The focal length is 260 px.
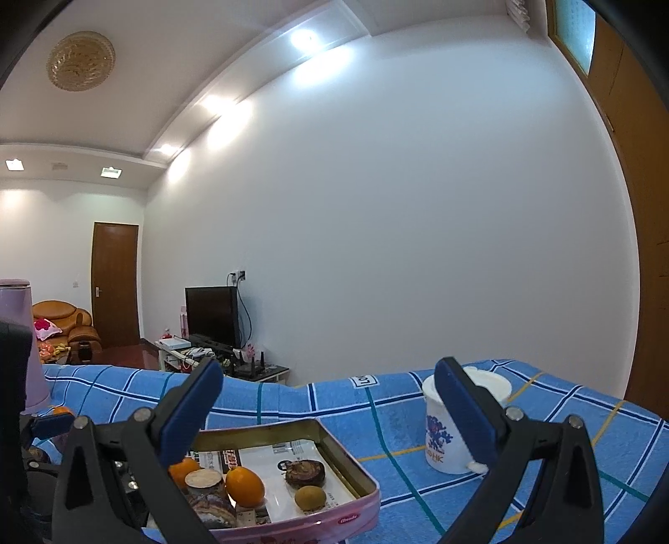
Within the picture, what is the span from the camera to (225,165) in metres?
2.043

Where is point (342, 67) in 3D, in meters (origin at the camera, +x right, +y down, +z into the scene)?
(0.115, -1.563, 1.327)

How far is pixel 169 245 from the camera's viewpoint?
2.744 meters

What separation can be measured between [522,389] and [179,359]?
7.408ft

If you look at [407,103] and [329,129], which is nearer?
[407,103]

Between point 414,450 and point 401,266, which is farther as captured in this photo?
point 401,266

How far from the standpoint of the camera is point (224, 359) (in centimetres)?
160.8

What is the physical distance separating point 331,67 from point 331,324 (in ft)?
5.985

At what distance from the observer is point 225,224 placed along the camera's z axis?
2.001 m

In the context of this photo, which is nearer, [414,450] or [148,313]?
[414,450]

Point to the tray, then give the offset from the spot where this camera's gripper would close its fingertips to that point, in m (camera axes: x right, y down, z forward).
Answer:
[360,473], offset (0.027, 0.121, 0.045)

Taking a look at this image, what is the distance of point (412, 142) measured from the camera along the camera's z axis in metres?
1.100

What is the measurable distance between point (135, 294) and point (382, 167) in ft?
14.137

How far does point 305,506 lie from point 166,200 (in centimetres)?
383.5

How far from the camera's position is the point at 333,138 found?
54.31 inches

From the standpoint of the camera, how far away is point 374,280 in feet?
4.093

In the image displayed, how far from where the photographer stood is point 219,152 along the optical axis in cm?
213.2

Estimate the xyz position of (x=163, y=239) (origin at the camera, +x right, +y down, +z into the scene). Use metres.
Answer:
(-2.185, -0.628, 2.902)
